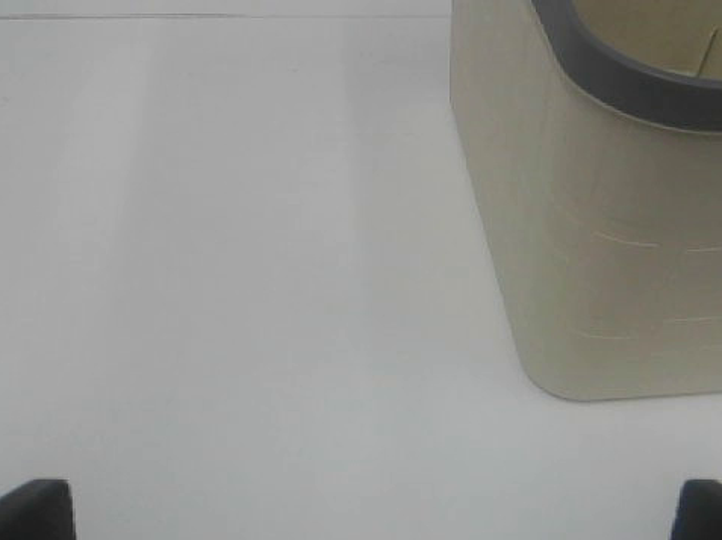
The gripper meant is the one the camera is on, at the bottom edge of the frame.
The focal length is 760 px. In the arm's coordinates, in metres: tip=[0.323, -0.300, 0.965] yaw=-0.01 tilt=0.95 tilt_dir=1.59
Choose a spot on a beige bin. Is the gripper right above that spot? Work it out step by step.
Beige bin: at (645, 227)
Where the gripper would land: below the image
Gap right in the image ~ 0.110 m
Gap up in the image ~ 0.165 m
Image right, in the arm's axes = (cos(yaw), sin(yaw)) = (cos(-0.01), sin(-0.01)) = (1.000, -0.010)
Image up, in the arm's axes = (-sin(yaw), cos(yaw)) = (0.010, 1.000)
Move = gap right * image right + gap up * image up = 0.110 * (1.000, -0.010) + 0.165 * (0.010, 1.000) = (0.112, 0.164) m
Goal = tip + move = (0.323, -0.300) + (0.112, 0.164) = (0.435, -0.136) m
Length of the move = sqrt(0.112**2 + 0.164**2) = 0.199 m
Lined up (within 0.02 m)? 0.199 >= 0.02, so no
